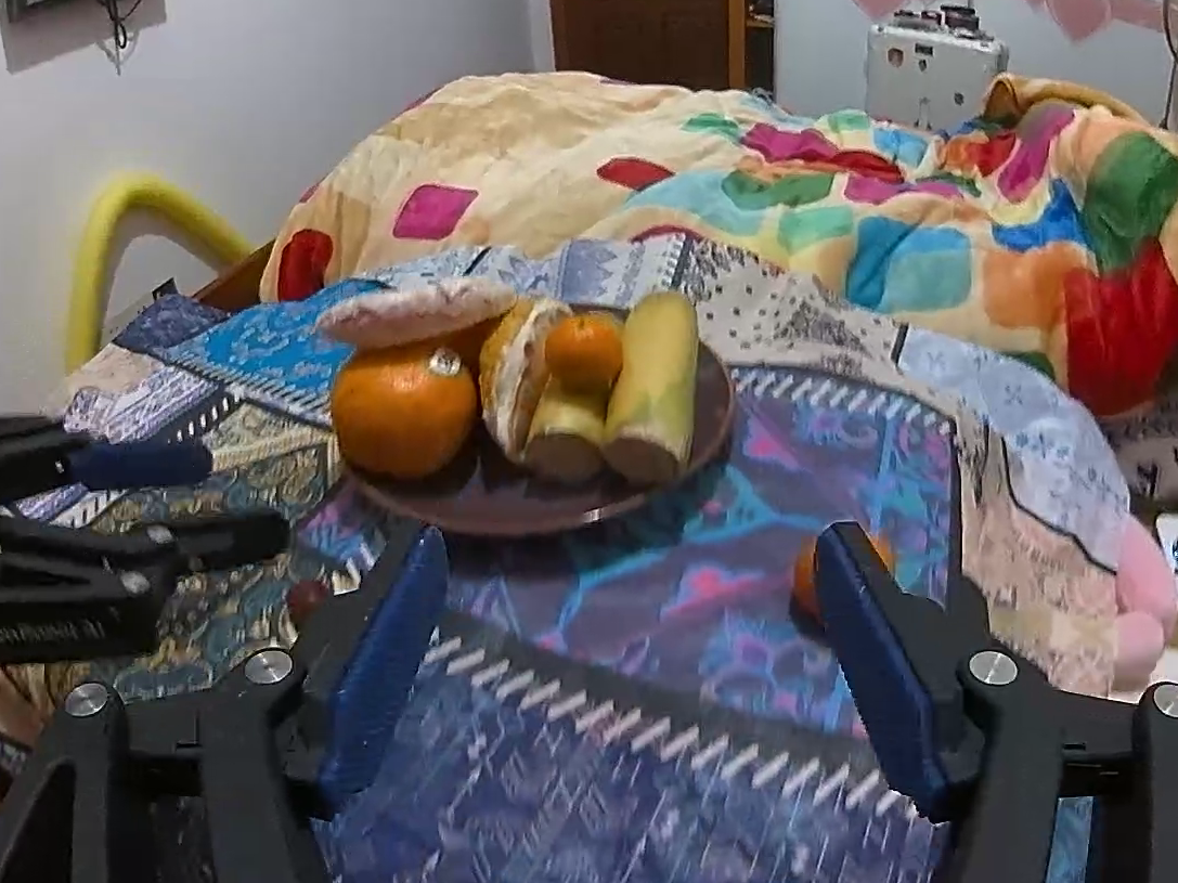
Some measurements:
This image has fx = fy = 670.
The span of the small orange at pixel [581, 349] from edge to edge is 3 cm.
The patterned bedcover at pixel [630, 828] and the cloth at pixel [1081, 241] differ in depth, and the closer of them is the patterned bedcover.
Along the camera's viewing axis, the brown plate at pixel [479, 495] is 29 cm out.
